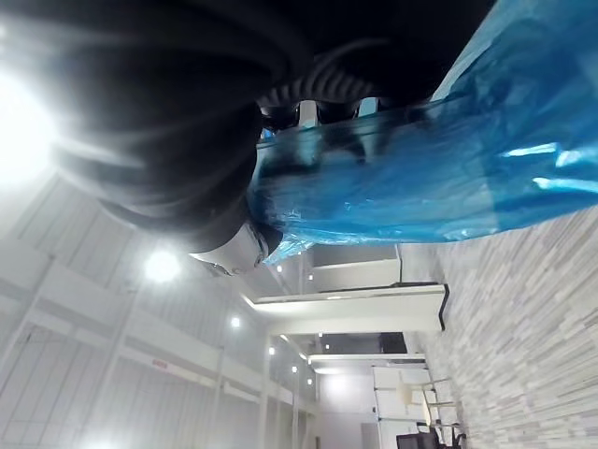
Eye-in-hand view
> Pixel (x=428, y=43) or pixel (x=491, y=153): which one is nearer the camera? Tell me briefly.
The closer one is pixel (x=428, y=43).
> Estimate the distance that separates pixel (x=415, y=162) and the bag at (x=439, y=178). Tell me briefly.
Estimated: 0.9 centimetres.
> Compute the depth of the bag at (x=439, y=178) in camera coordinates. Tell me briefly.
Depth: 8.6 centimetres.
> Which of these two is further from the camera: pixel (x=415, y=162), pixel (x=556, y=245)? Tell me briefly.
The farther one is pixel (x=556, y=245).
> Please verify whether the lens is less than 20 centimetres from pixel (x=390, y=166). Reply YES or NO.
YES
